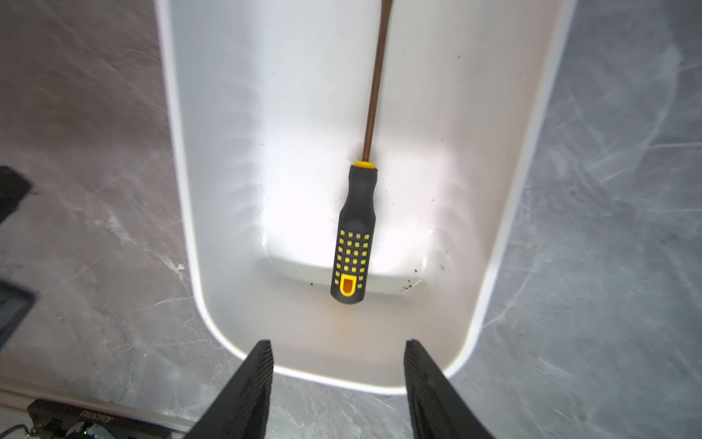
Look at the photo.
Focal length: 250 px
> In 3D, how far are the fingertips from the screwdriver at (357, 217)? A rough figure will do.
approximately 9 cm
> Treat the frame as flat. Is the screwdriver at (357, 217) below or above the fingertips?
above
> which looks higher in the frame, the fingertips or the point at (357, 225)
the point at (357, 225)
